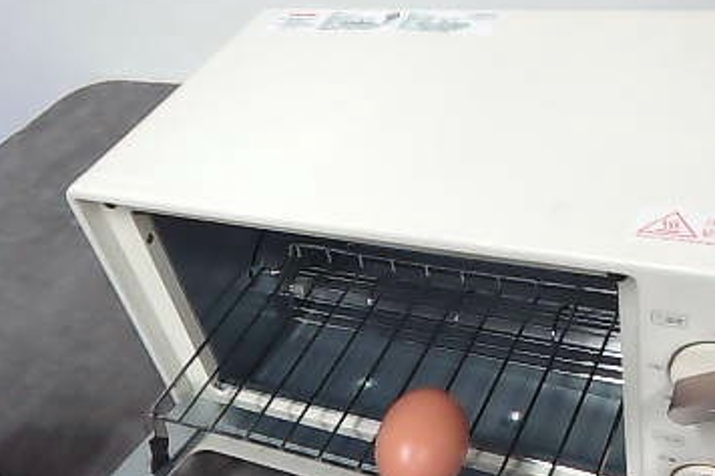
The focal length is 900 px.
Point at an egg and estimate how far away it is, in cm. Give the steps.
Location: (420, 444)
Opposite edges: (376, 443), (466, 443)
Size in the image = 466 - 376 = 90 px
Actual size ≈ 4.4 cm
Distance from the camera = focal length · actual size / size in the image = 900 · 4.4 / 90 = 44.0 cm
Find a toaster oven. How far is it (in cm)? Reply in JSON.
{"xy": [569, 219], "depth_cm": 36.4}
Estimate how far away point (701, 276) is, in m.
0.328
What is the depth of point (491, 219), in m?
0.374
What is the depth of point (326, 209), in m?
0.405
